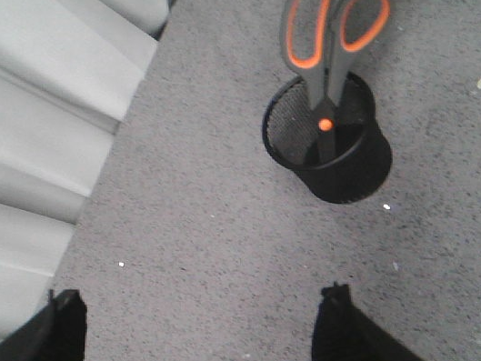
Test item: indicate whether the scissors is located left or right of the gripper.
right

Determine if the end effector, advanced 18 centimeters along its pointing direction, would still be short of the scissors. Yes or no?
Yes.

